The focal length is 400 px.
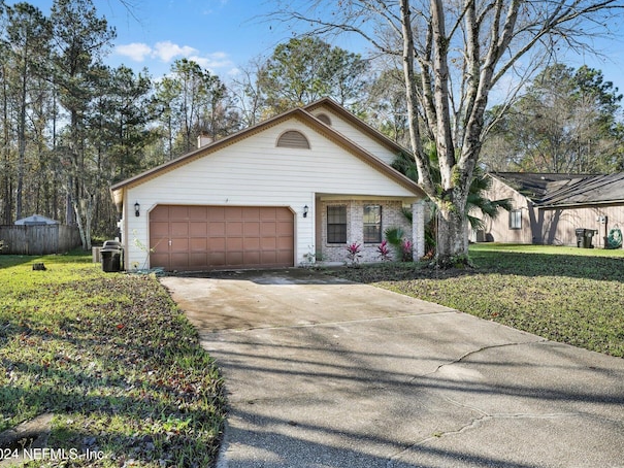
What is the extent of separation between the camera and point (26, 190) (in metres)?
35.8

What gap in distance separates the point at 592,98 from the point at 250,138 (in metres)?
34.9

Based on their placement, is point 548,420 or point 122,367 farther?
point 122,367

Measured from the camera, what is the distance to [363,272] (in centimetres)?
1218

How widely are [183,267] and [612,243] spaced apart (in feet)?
65.7

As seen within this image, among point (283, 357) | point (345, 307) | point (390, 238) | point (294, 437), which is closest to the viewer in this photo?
point (294, 437)

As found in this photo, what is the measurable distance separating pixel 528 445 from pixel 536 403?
0.81 metres

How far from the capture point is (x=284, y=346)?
5.09 meters

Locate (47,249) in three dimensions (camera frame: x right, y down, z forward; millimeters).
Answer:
(-14155, 853, 21421)

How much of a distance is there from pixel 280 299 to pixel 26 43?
25.6m

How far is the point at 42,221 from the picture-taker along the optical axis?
78.4 ft

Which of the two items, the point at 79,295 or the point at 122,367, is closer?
the point at 122,367

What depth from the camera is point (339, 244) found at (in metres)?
15.0

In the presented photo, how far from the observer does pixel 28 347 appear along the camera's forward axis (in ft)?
15.7

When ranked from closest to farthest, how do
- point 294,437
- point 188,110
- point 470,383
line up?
1. point 294,437
2. point 470,383
3. point 188,110

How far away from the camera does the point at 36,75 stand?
22.7 meters

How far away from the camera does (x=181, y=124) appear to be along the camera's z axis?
33.6 metres

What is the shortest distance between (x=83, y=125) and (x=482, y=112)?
23.5 m

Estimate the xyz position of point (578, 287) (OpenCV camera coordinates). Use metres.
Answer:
(5.83, 1.16, 8.94)

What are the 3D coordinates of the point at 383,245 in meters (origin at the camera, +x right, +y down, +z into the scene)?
(2.60, 0.43, 14.79)

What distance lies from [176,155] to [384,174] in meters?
24.5

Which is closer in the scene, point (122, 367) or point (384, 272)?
point (122, 367)

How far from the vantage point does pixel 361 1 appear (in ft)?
37.0
